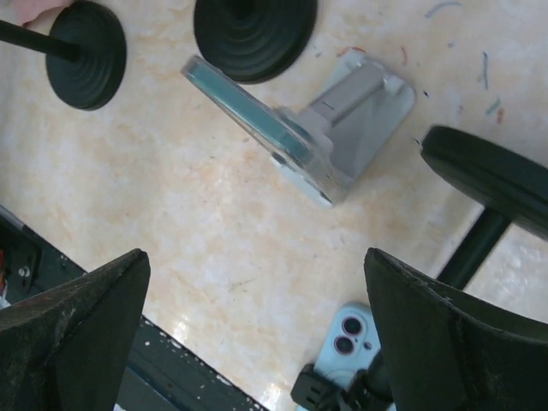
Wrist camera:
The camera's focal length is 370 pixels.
would 40 cm of forward travel leave the gripper short of the black disc at 252,33
=> No.
How far sideways must you move the gripper to be aligned with the black disc at 252,33?
=> Left 0.7 cm.
